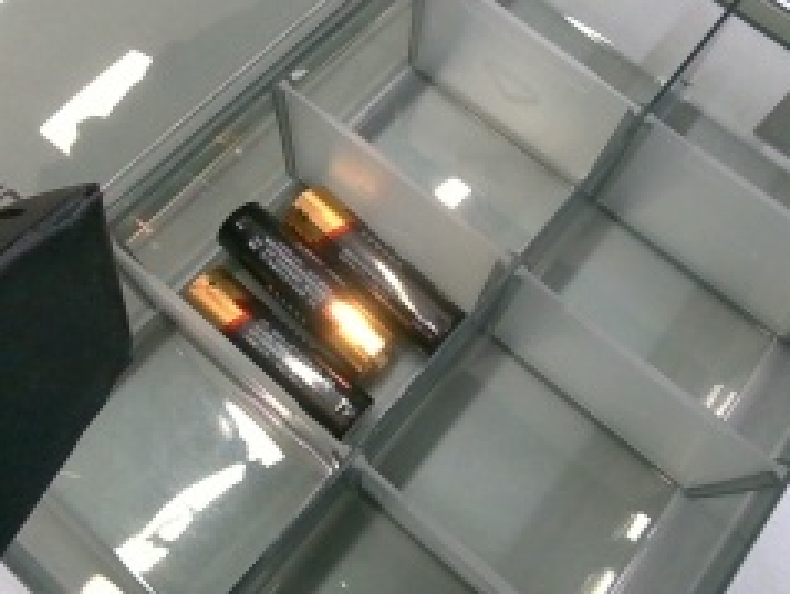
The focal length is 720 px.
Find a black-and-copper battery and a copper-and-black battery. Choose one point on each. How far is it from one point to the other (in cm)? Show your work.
Black-and-copper battery: pixel (220, 300), depth ≈ 16.4 cm
Copper-and-black battery: pixel (287, 267), depth ≈ 16.8 cm
Difference across the image ≈ 1.6 cm
Depth difference = 16.8 - 16.4 = 0.4 cm
Straight-line distance = √(difference across the image² + depth difference²) = √(1.6² + 0.4²) = 1.6 cm
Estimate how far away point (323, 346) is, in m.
0.165
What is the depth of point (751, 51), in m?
0.186
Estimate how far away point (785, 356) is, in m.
0.182
